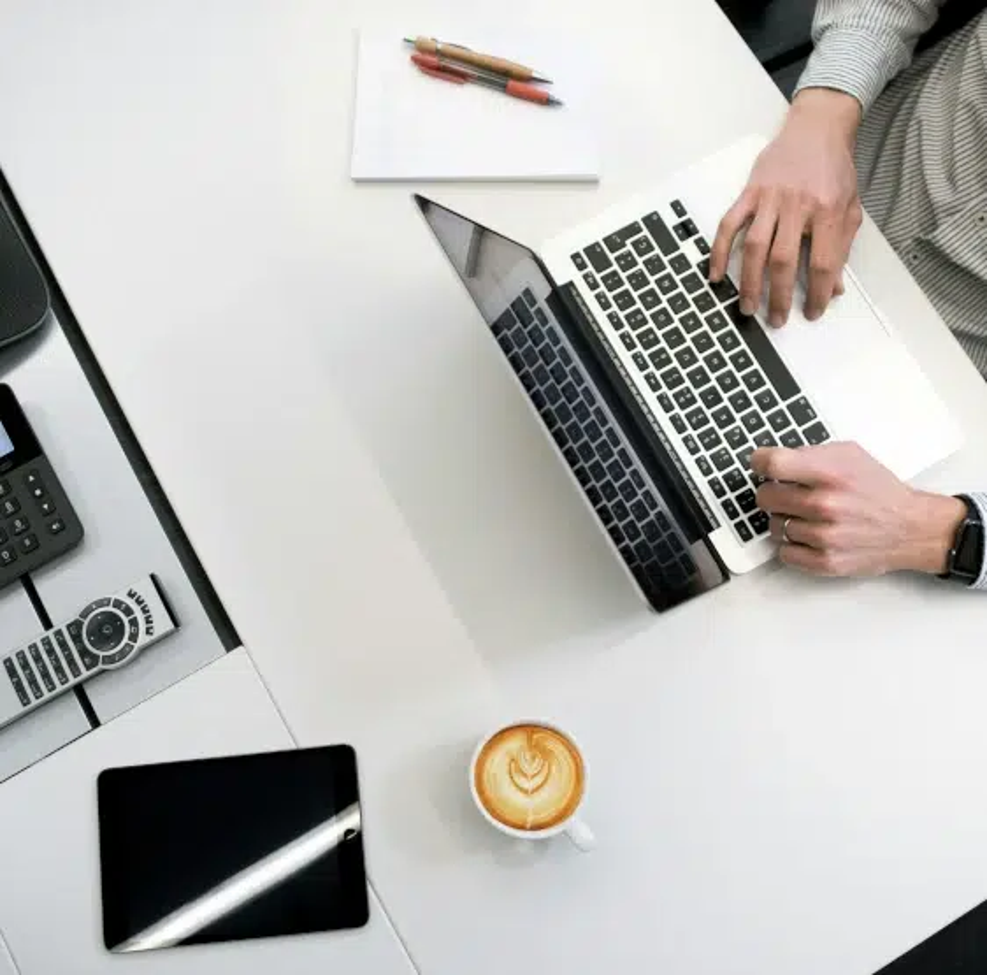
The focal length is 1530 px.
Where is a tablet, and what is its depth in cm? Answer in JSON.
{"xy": [230, 847], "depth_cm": 116.4}
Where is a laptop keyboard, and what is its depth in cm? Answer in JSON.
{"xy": [698, 355], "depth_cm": 118.5}
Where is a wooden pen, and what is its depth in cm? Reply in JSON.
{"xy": [475, 58], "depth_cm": 126.4}
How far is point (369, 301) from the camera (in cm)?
124.4
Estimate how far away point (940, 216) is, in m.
1.315
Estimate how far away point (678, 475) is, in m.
1.161
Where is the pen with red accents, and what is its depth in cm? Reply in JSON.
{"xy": [482, 79], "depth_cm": 127.1}
